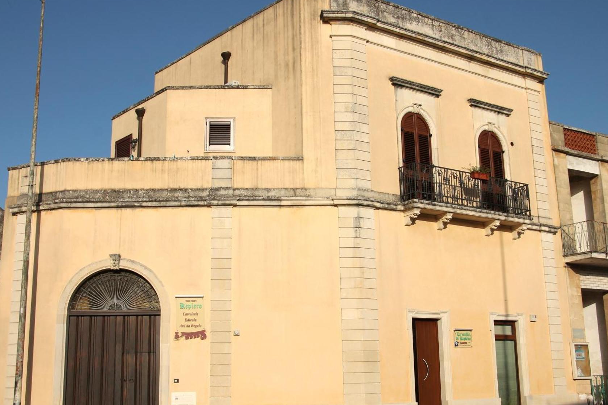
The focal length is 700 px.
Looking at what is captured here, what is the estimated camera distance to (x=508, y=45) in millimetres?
22540

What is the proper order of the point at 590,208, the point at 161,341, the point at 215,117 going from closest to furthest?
the point at 161,341 < the point at 215,117 < the point at 590,208

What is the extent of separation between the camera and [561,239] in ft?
72.3

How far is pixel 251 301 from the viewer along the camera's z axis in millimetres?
16914

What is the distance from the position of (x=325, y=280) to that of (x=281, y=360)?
7.34 ft

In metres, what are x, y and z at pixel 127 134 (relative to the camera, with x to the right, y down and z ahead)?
(-5.62, -2.17, 22.29)

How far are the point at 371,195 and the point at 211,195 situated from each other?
4101 millimetres

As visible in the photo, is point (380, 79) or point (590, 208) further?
point (590, 208)

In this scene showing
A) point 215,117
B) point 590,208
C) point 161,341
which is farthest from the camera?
point 590,208

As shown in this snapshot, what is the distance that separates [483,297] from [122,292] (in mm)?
9842

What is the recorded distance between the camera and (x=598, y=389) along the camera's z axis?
865 inches

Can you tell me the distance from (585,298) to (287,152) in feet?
40.4

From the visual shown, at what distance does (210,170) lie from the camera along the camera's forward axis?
1776 cm

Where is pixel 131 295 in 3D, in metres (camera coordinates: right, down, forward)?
(-4.27, 2.29, 17.25)

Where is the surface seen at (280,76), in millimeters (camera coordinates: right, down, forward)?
(-645, -3482, 19329)

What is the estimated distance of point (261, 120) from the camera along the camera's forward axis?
64.1ft

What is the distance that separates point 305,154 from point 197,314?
192 inches

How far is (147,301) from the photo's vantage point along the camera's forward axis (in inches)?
676

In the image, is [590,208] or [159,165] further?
[590,208]

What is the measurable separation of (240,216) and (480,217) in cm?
685

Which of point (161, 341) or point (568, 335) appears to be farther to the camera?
point (568, 335)

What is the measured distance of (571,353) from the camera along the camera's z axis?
21.1m

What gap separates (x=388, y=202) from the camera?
60.2 feet
